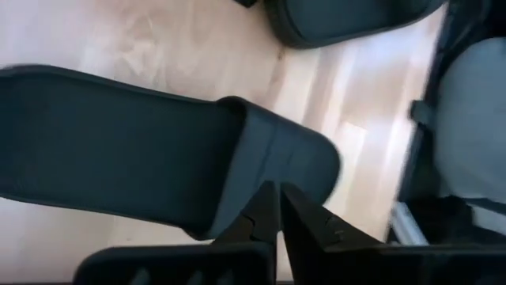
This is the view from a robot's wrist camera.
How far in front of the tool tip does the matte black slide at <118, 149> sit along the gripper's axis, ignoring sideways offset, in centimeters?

Around 6.5 cm to go.

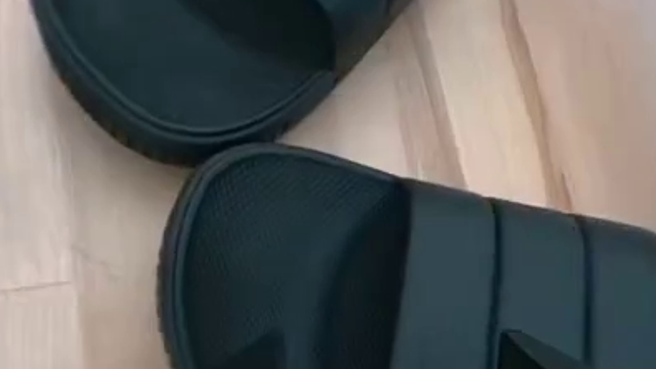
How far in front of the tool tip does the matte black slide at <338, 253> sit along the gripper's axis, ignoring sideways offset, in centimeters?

Around 4.4 cm to go.

